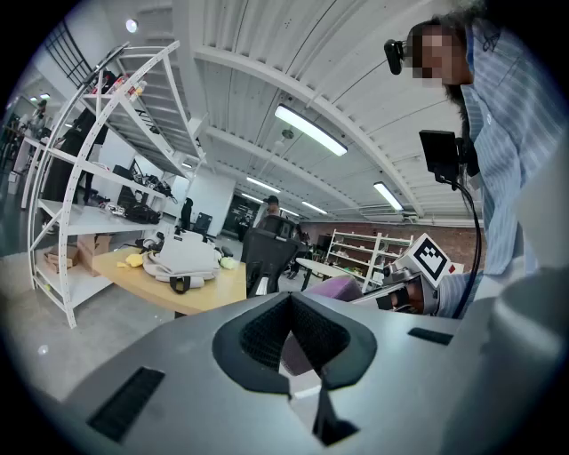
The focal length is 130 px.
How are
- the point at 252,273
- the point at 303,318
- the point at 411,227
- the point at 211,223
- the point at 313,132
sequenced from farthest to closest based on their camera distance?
the point at 211,223 > the point at 411,227 > the point at 313,132 > the point at 252,273 > the point at 303,318

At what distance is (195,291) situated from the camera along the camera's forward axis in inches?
15.10

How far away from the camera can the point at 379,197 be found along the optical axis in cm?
330.8

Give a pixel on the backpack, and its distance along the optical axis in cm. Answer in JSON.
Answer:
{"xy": [182, 260], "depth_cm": 44.2}

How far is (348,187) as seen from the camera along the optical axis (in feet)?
11.368

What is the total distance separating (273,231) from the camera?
1.072 meters

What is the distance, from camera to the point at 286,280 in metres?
3.277

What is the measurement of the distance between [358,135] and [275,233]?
188.7 cm

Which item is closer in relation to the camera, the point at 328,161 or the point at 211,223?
the point at 328,161

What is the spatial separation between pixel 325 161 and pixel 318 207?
2.098 metres

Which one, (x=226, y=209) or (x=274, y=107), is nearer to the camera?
(x=274, y=107)

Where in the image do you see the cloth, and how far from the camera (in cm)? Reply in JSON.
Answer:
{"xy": [333, 289], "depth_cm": 18.7}

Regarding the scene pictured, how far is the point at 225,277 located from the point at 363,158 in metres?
2.873

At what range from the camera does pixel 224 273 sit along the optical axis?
0.636 m

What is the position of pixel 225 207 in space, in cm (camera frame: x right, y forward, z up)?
(-249.7, 508.6, 76.3)

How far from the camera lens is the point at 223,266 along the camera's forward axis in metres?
0.712

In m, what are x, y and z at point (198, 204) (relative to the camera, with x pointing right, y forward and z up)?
(-3.528, 4.743, 0.860)

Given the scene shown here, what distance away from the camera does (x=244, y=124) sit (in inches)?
92.20

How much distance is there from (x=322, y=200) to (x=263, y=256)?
4.183 meters
